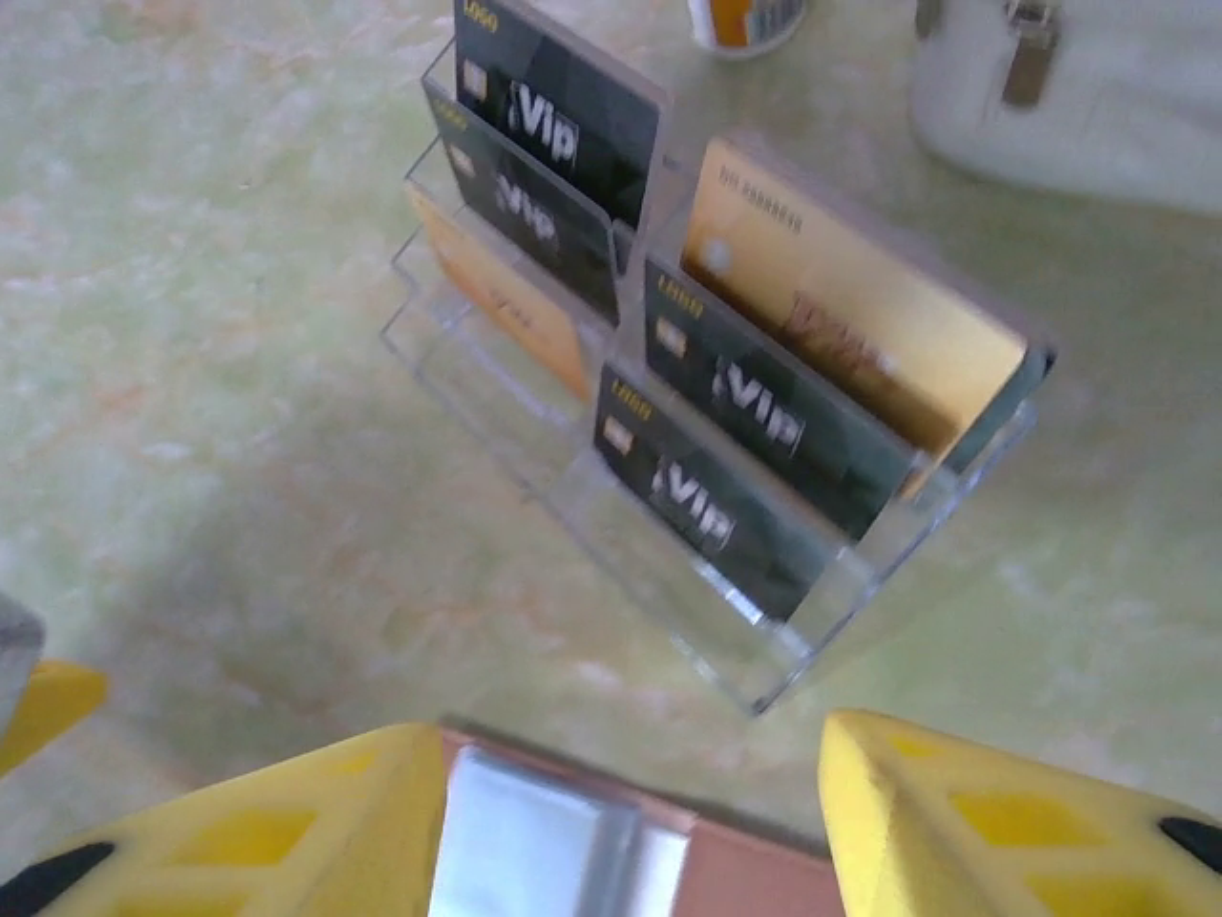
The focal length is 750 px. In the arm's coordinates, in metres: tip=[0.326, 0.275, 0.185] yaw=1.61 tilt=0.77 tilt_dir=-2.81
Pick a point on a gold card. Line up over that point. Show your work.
Gold card: pixel (919, 354)
Going straight down, the gripper lands at: (764, 707)
Gap right in the image ≈ 0.050 m
Gap up in the image ≈ 0.075 m
Image right, in the arm's axes = (cos(yaw), sin(yaw)) = (cos(1.61), sin(1.61)) = (-0.039, 0.999)
Image up, in the arm's axes = (-sin(yaw), cos(yaw)) = (-0.999, -0.039)
Move = gap right × image right + gap up × image up = 0.050 × (-0.039, 0.999) + 0.075 × (-0.999, -0.039) = (-0.077, 0.047) m
New position = tip + move = (0.326, 0.275) + (-0.077, 0.047) = (0.249, 0.322) m
Distance to move = √((-0.077)² + 0.047²) = 0.090 m
Lined up already (within 0.02 m)? 0.090 ≥ 0.02, so no
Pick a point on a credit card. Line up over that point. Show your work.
Credit card: pixel (787, 415)
Going straight down, the gripper lands at: (764, 707)
Gap right in the image ≈ 0.020 m
Gap up in the image ≈ 0.073 m
Image right, in the arm's axes = (cos(yaw), sin(yaw)) = (cos(1.61), sin(1.61)) = (-0.039, 0.999)
Image up, in the arm's axes = (-sin(yaw), cos(yaw)) = (-0.999, -0.039)
Move = gap right × image right + gap up × image up = 0.020 × (-0.039, 0.999) + 0.073 × (-0.999, -0.039) = (-0.074, 0.017) m
New position = tip + move = (0.326, 0.275) + (-0.074, 0.017) = (0.252, 0.292) m
Distance to move = √((-0.074)² + 0.017²) = 0.076 m
Lined up already (within 0.02 m)? 0.076 ≥ 0.02, so no
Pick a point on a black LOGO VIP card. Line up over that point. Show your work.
Black LOGO VIP card: pixel (562, 100)
Going straight down, the gripper lands at: (764, 707)
Gap right in the image ≈ -0.033 m
Gap up in the image ≈ 0.163 m
Image right, in the arm's axes = (cos(yaw), sin(yaw)) = (cos(1.61), sin(1.61)) = (-0.039, 0.999)
Image up, in the arm's axes = (-sin(yaw), cos(yaw)) = (-0.999, -0.039)
Move = gap right × image right + gap up × image up = -0.033 × (-0.039, 0.999) + 0.163 × (-0.999, -0.039) = (-0.162, -0.039) m
New position = tip + move = (0.326, 0.275) + (-0.162, -0.039) = (0.164, 0.236) m
Distance to move = √((-0.162)² + (-0.039)²) = 0.167 m
Lined up already (within 0.02 m)? 0.167 ≥ 0.02, so no
